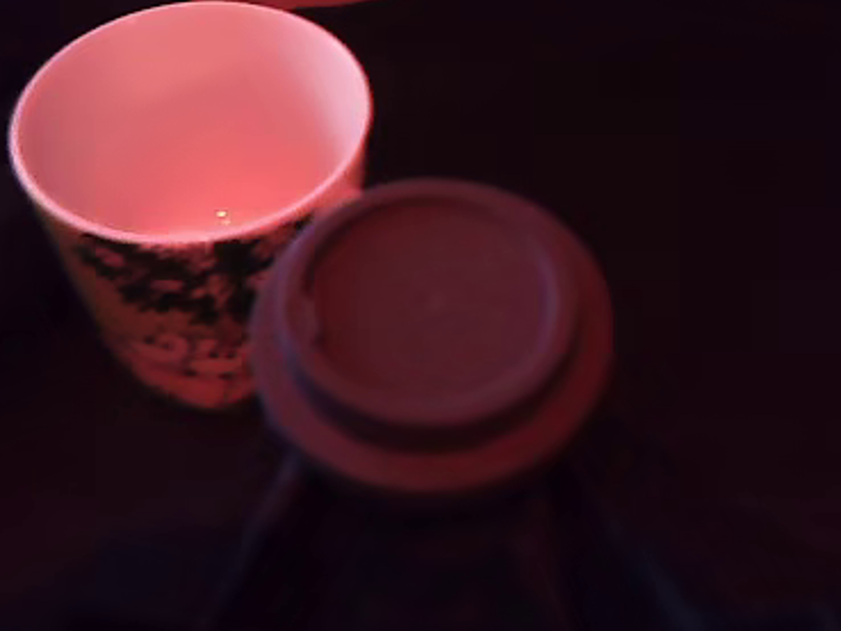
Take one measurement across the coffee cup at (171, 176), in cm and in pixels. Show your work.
Real span ≈ 8.9 cm
Endpoints: (97, 324), (259, 4)
Span in pixels = √((259 − 97)² + (324 − 4)²) = 359 px
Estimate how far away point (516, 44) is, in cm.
36.3
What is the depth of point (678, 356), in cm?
28.3
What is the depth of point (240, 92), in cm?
27.9
